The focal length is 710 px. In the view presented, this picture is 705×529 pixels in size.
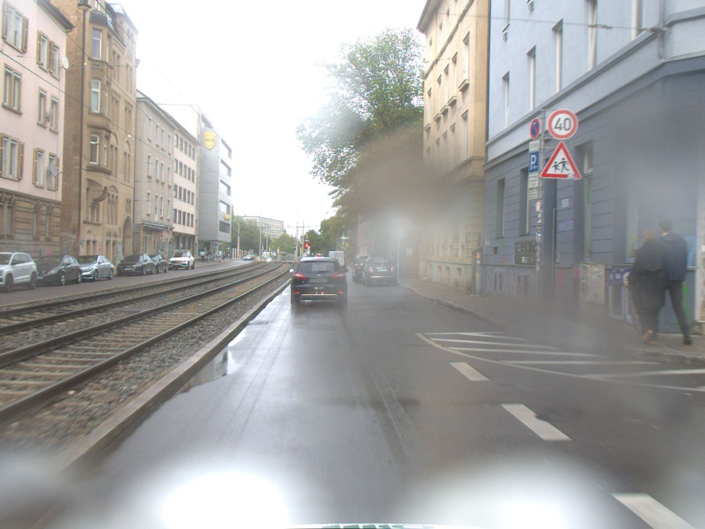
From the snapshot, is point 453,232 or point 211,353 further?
point 453,232

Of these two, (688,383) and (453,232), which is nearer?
(688,383)

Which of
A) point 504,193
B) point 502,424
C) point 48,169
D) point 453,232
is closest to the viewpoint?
point 502,424

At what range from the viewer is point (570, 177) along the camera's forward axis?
580 inches

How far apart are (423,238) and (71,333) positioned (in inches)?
1257

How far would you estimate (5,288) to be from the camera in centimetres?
2853

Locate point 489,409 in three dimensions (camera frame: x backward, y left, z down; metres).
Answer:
(-7.47, -1.44, 1.44)

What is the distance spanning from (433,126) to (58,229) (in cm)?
2403

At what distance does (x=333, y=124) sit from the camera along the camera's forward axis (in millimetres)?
50955

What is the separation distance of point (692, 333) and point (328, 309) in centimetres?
1167

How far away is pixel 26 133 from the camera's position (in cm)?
3863

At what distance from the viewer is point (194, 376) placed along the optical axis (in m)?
9.36

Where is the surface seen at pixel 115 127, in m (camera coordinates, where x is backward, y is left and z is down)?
(-55.54, 18.64, -10.27)

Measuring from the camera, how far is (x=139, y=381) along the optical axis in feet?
28.3

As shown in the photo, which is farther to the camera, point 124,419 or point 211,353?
point 211,353

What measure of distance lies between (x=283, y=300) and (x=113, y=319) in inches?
313

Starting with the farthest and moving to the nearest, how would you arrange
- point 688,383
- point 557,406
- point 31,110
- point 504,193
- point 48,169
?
point 48,169 > point 31,110 > point 504,193 > point 688,383 > point 557,406

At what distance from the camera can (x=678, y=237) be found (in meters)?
11.5

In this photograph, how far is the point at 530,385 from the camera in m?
8.88

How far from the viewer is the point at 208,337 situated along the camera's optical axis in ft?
43.8

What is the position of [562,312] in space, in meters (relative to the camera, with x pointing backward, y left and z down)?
(-17.54, -5.15, 1.12)

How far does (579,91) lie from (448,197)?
18141mm

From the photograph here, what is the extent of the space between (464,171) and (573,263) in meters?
14.5
